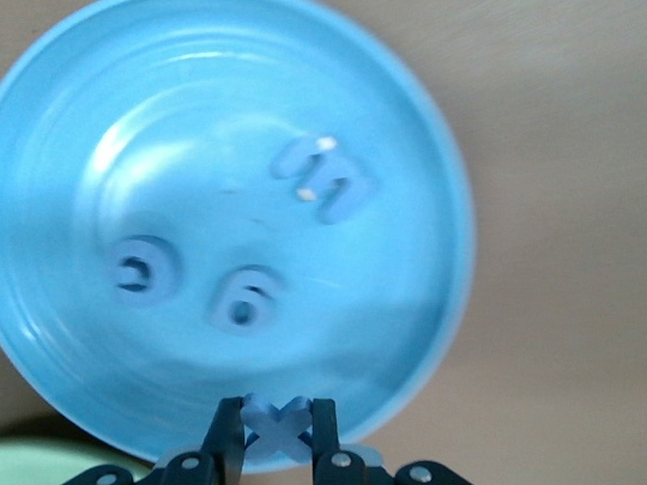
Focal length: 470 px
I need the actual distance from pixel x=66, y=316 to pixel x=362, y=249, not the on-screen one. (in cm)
13.6 cm
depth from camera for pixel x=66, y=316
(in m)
0.203 m
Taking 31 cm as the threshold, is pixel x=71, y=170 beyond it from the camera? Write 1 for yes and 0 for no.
0
